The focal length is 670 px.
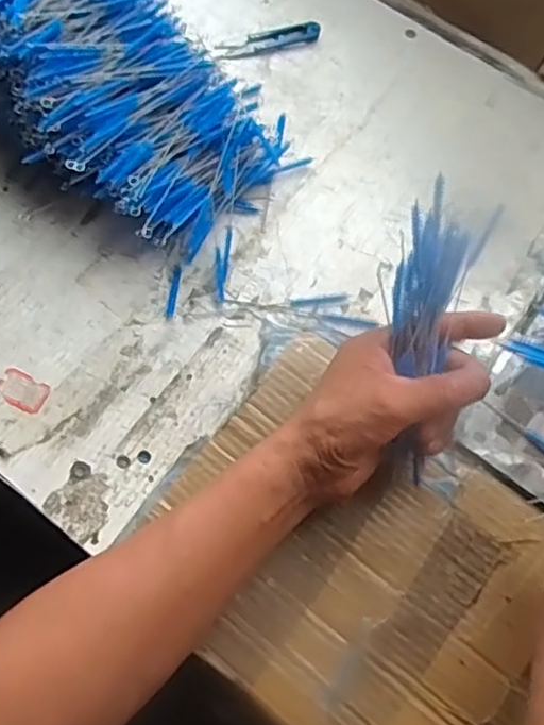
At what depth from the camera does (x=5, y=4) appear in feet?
1.548

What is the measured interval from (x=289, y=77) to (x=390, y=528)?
41.8cm

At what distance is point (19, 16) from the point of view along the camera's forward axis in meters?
0.468

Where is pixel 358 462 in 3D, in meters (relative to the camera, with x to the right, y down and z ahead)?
(0.051, 0.060, 0.426)

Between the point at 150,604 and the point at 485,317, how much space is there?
10.61 inches

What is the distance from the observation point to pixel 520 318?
1.819 ft

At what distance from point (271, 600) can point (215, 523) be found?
0.253 feet

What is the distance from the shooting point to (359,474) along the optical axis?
1.445 ft

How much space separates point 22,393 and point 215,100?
0.272 metres

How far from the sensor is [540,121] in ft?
2.124

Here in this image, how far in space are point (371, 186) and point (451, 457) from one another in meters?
0.243

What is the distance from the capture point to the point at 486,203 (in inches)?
23.52

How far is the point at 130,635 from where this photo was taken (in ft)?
1.205

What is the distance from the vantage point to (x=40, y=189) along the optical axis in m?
0.533

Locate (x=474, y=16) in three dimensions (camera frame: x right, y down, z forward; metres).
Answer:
(0.201, -0.350, 0.680)

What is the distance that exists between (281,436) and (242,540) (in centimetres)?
6.6

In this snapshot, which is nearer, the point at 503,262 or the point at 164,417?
the point at 164,417

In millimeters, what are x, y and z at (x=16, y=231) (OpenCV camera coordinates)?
(-205, -105, 516)

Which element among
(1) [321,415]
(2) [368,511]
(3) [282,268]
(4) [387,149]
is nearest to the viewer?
(1) [321,415]

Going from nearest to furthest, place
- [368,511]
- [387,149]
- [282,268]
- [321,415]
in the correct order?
1. [321,415]
2. [368,511]
3. [282,268]
4. [387,149]

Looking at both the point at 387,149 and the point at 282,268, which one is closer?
the point at 282,268

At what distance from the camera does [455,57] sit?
2.189ft

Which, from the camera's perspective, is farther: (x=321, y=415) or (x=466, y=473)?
(x=466, y=473)
